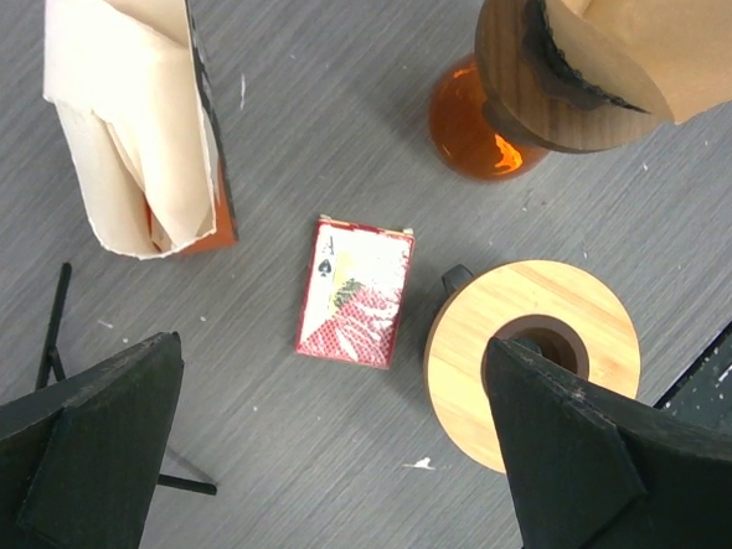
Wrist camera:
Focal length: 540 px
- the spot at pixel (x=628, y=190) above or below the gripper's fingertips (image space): above
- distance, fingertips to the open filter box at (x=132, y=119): 16.9 centimetres
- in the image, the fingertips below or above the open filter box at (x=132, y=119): below
